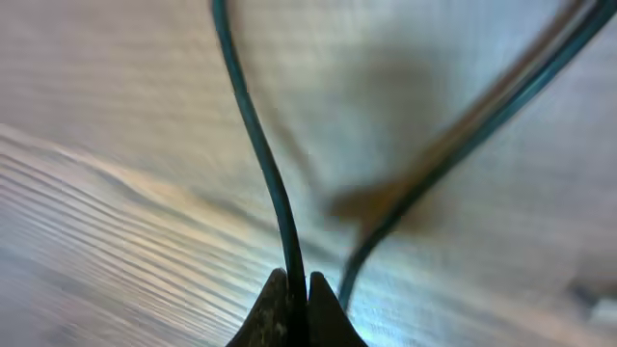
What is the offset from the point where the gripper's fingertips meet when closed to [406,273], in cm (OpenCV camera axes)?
(3.7, 0.2, 2.0)

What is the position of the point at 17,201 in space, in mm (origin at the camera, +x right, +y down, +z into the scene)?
(-157, 16, 168)

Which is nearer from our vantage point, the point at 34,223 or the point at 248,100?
the point at 248,100

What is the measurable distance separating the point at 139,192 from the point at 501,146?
0.147m

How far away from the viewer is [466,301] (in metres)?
0.110

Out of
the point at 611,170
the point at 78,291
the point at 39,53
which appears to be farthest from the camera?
the point at 78,291

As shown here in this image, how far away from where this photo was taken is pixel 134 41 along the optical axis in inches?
5.09

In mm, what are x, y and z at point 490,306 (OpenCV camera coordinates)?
(64, 47, 108)

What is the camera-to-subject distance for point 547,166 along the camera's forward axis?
0.096 metres

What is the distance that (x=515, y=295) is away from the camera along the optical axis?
105 mm

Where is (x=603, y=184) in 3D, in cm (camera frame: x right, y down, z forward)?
(8.9, 0.4, 9.3)

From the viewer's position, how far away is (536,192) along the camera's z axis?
0.098m

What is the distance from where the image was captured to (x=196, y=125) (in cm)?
12.8

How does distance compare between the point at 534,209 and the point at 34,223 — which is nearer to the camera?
the point at 534,209

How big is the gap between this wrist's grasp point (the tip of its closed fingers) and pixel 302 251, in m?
0.030

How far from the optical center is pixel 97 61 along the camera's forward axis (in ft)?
0.447

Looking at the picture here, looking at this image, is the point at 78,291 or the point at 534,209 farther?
the point at 78,291

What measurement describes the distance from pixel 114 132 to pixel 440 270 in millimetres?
148

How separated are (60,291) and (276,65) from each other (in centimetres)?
17.4

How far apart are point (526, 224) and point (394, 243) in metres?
0.042

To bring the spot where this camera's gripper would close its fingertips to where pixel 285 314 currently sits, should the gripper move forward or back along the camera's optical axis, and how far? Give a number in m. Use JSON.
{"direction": "back", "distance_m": 0.027}

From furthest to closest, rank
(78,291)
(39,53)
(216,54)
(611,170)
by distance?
(78,291) > (39,53) > (216,54) > (611,170)

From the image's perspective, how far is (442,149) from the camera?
0.104 m

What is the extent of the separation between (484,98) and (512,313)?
0.074 m

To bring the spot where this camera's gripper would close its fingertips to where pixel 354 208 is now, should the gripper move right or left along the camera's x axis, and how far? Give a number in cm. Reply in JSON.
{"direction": "right", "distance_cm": 1.8}

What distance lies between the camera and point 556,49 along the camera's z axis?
0.295 feet

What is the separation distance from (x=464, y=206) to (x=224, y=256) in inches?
3.85
